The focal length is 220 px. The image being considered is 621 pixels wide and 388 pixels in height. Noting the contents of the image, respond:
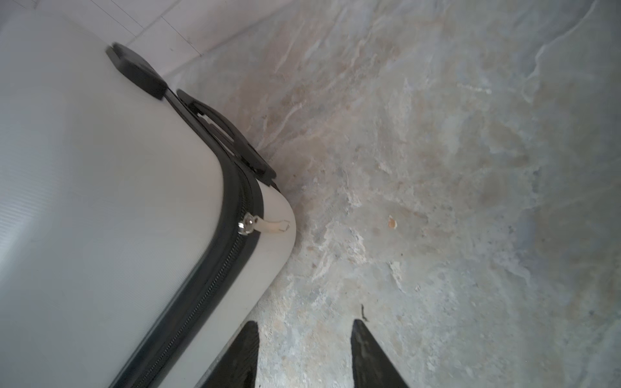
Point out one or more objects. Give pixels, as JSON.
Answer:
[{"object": "black handle", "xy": [228, 134]}]

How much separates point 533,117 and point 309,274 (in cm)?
22.2

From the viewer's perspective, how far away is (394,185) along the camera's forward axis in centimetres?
20.6

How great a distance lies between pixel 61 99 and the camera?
0.092 meters

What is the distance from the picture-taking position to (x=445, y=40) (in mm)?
209

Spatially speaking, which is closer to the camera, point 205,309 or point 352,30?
point 205,309

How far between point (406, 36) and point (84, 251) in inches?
12.16

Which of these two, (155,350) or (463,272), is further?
(463,272)

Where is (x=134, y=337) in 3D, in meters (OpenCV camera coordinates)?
(-0.091, 0.065, 0.120)

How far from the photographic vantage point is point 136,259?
0.108 m

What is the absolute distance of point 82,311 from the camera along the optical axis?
98 millimetres

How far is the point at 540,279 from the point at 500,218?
1.67 inches

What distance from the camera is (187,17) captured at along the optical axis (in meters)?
0.409

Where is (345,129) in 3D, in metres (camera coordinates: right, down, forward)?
(0.053, -0.083, 0.245)

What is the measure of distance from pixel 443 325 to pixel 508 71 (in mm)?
199

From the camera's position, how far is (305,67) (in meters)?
0.295

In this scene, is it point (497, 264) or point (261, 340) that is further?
point (261, 340)

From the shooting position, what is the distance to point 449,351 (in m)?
0.163
